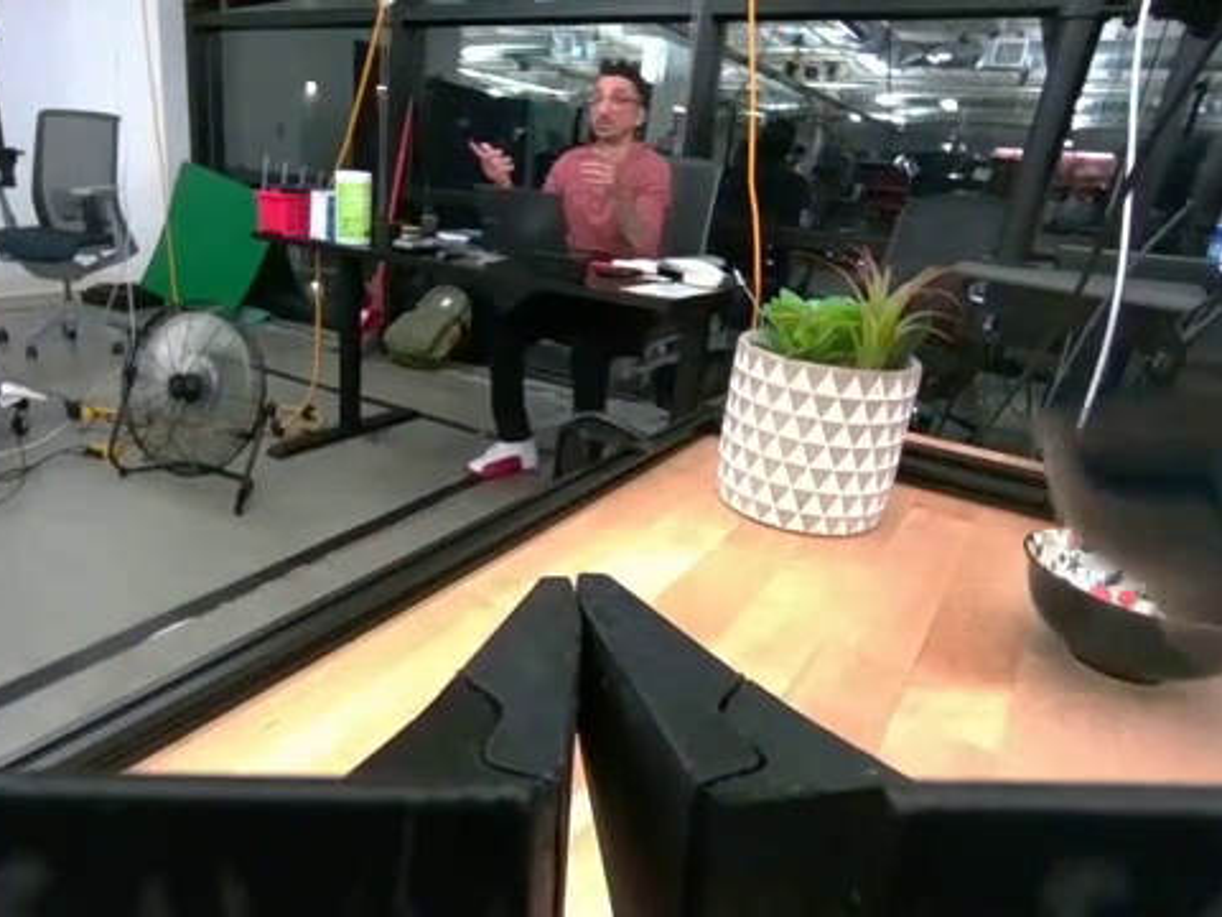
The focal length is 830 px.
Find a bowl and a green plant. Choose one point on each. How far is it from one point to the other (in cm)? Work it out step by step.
Bowl: at (1141, 648), depth: about 41.3 cm
Green plant: at (864, 329), depth: about 58.1 cm
Offset across the image: about 20.1 cm
Depth offset = 58.1 - 41.3 = 16.8 cm
Straight-line distance = sqrt(offset across the image^2 + depth offset^2) = sqrt(20.1^2 + 16.8^2) = 26.2 cm
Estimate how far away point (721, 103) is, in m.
3.224
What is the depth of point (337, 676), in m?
0.396
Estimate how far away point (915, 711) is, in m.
0.414
